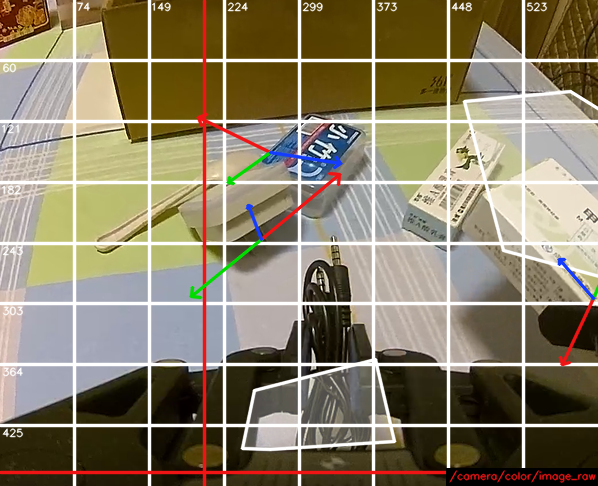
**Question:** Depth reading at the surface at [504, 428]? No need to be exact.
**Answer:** Close to 7 cm.

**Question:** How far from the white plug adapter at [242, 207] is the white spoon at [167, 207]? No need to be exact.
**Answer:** 8 cm or so.

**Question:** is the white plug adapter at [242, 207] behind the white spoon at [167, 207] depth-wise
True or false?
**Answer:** false

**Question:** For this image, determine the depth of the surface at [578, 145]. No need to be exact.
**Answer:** Close to 39 cm.

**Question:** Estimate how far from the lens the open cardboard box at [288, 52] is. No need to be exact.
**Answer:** Somewhere near 32 cm.

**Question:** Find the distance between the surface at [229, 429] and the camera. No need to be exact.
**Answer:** Depth: 7 cm.

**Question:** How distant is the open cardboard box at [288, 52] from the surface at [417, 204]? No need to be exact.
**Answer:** Around 16 cm.

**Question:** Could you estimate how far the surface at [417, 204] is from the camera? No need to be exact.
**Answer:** Looks like 29 cm.

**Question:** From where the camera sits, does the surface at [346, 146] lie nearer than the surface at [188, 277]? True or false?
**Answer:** false

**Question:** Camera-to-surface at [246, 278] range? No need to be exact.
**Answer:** The camera is 27 cm from the surface at [246, 278].

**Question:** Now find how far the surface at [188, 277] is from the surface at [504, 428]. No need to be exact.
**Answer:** About 23 cm apart.

